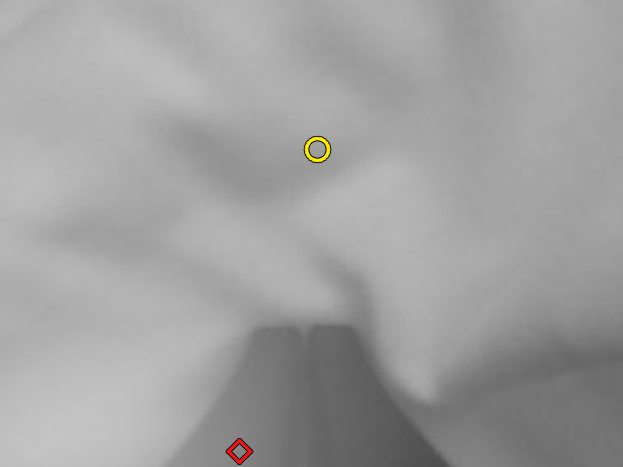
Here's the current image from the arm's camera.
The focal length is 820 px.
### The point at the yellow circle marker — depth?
about 11.0cm

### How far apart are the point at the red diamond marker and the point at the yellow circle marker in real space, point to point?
about 4.2cm

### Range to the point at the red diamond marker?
about 8.4cm

